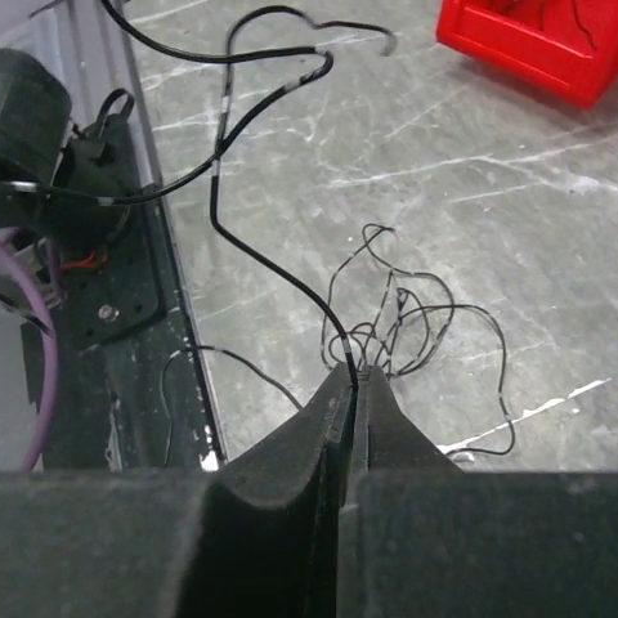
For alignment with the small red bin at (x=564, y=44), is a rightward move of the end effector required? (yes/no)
yes
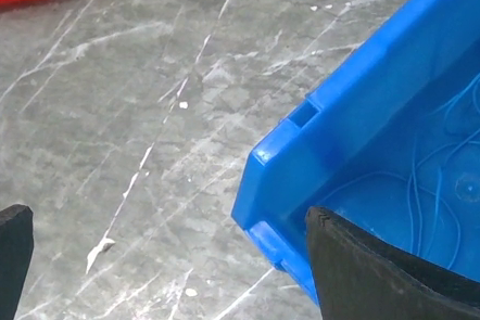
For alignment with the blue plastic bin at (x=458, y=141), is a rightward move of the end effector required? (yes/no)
yes
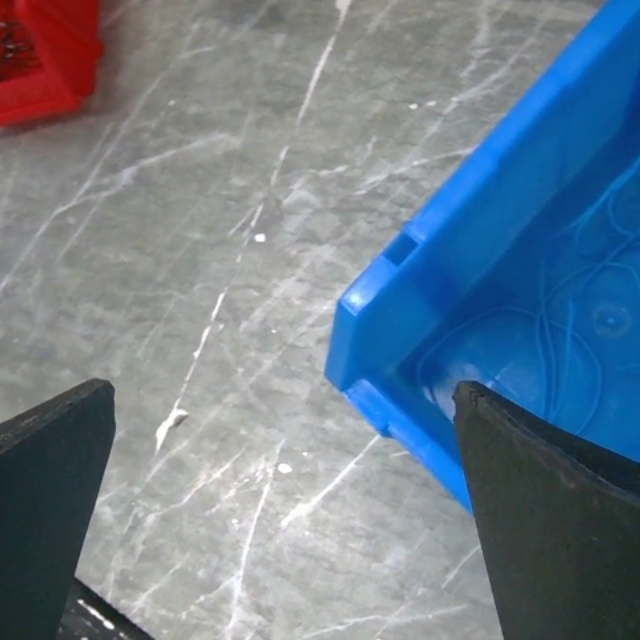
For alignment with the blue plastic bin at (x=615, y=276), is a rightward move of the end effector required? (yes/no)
yes
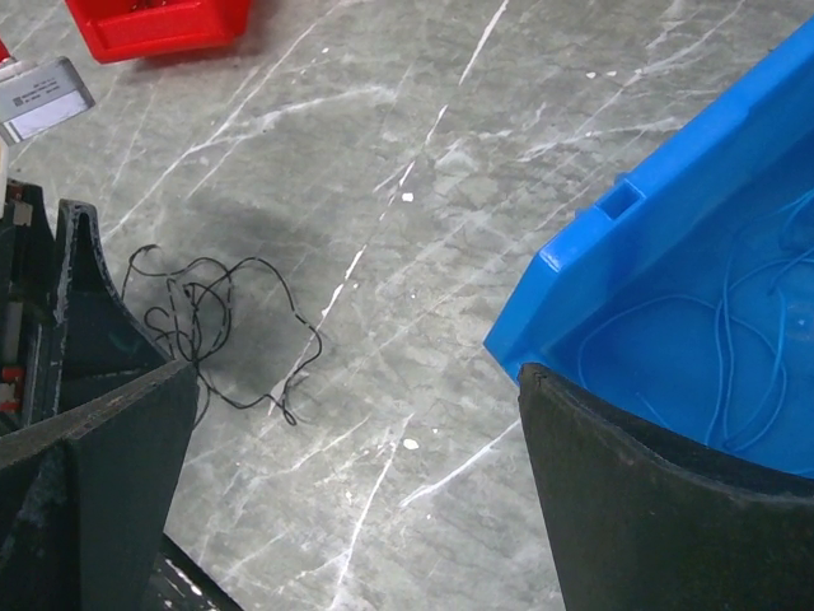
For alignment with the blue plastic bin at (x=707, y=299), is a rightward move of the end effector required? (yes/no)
yes
